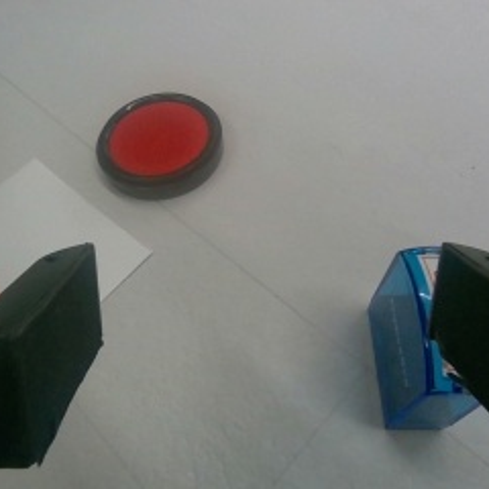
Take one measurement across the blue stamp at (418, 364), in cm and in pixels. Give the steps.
Physical size ≈ 6.0 cm
Opposite edges: (392, 260), (435, 428)
Size in pixels = sqrt((435 - 392)^2 + (428 - 260)^2) = 173 px
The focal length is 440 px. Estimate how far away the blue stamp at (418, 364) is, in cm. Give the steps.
Distance from the camera = focal length * physical size / size in pixels = 440 * 6.0 / 173 = 15.3 cm
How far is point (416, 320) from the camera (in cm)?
13.2
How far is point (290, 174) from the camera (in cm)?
23.2
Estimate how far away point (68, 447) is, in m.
0.174
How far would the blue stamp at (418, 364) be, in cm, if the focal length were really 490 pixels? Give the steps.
Distance from the camera = focal length * physical size / size in pixels = 490 * 6.0 / 173 = 17.0 cm
